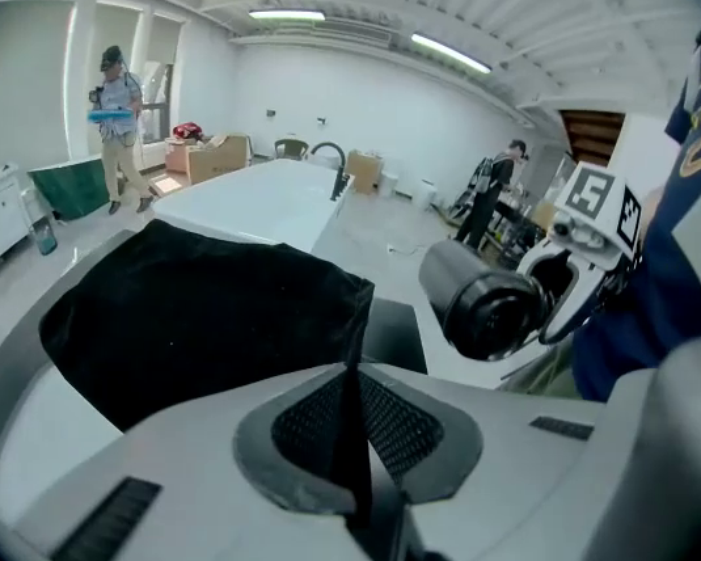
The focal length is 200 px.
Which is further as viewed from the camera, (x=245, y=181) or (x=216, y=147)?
(x=216, y=147)

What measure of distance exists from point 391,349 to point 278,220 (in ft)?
2.262

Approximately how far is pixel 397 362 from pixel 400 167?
4.612 m

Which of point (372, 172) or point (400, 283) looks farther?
point (372, 172)

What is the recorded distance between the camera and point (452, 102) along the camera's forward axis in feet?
9.457

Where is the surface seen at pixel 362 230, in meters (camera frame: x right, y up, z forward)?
(0.147, 0.630, 2.398)

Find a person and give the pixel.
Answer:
(115, 123)

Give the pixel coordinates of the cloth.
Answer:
[210,311]

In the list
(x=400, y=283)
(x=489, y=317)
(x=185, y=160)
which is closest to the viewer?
(x=489, y=317)

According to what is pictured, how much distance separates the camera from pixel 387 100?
305.0 cm

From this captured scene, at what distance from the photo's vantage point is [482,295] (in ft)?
0.332

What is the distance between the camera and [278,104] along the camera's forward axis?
319.7 centimetres

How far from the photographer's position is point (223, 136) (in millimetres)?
2001

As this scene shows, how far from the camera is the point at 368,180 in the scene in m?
3.501

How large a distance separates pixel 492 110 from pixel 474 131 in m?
0.651

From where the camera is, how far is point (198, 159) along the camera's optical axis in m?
1.883

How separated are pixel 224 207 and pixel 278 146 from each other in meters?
2.799

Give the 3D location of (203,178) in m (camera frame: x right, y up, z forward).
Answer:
(-1.958, 1.332, 2.070)

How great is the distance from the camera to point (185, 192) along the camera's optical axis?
0.729 metres
